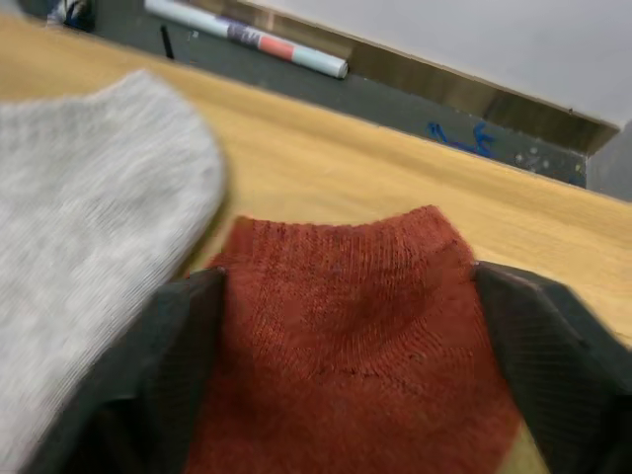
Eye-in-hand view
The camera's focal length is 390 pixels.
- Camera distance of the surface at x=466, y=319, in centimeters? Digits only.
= 9.7
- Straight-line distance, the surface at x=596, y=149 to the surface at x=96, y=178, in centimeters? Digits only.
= 106.5
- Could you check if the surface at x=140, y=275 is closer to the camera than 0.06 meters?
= no
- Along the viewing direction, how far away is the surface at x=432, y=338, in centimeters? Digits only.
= 9.7
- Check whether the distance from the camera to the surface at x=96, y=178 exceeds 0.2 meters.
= no
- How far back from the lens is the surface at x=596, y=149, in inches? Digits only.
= 34.7
